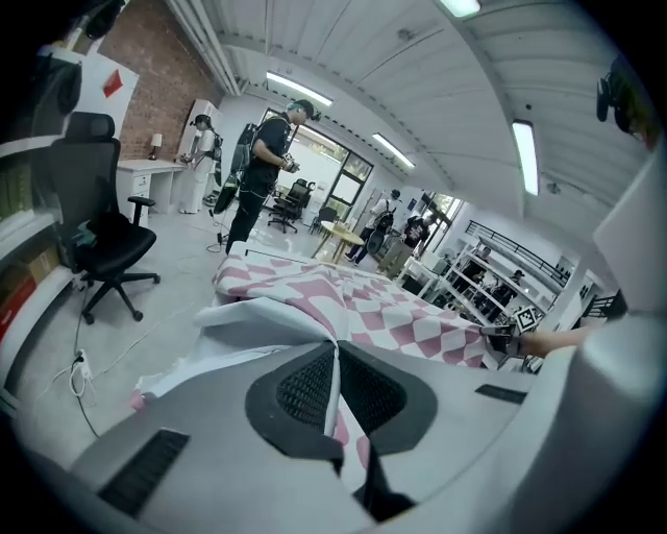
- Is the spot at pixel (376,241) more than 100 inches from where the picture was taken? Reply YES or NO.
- YES
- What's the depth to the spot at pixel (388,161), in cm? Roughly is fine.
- 501 centimeters
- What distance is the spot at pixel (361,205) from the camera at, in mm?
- 5832 millimeters
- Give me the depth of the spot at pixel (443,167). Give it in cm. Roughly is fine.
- 328 centimeters
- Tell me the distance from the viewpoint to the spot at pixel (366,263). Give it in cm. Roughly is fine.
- 437 centimeters
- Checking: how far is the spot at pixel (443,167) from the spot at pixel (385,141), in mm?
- 1774 millimeters
